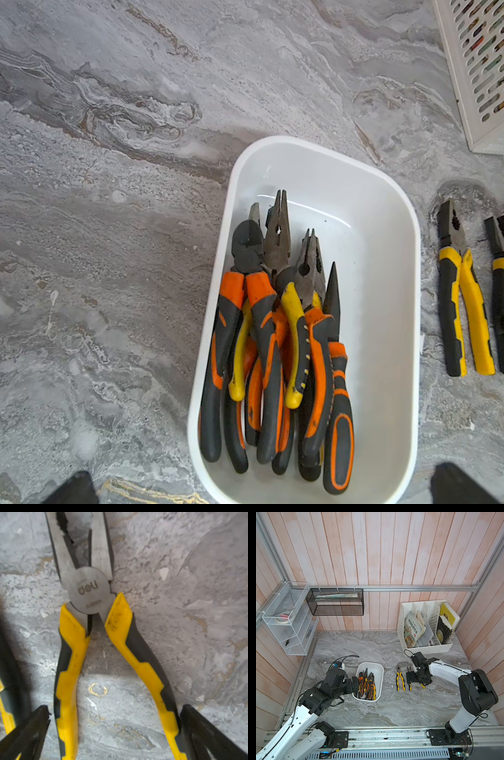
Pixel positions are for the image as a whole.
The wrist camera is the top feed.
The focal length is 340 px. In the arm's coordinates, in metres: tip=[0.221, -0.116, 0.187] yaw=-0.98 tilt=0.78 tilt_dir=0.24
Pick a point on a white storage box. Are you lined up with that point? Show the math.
White storage box: pixel (393, 343)
Spot straight below the gripper: (199, 426)
Offset right in the picture ≈ 0.153 m
Offset up in the picture ≈ 0.052 m
Picture right, in the arm's axes = (cos(yaw), sin(yaw)) = (cos(-0.98), sin(-0.98)) = (0.557, -0.830)
Picture up, in the arm's axes = (-sin(yaw), cos(yaw)) = (0.830, 0.557)
Move = offset right × picture right + offset up × picture up = 0.153 × (0.557, -0.830) + 0.052 × (0.830, 0.557) = (0.128, -0.098) m
New position = tip + move = (0.221, -0.116) + (0.128, -0.098) = (0.349, -0.214) m
Length of the move = √(0.128² + (-0.098)²) = 0.161 m
Lined up (within 0.02 m)? 0.161 ≥ 0.02, so no
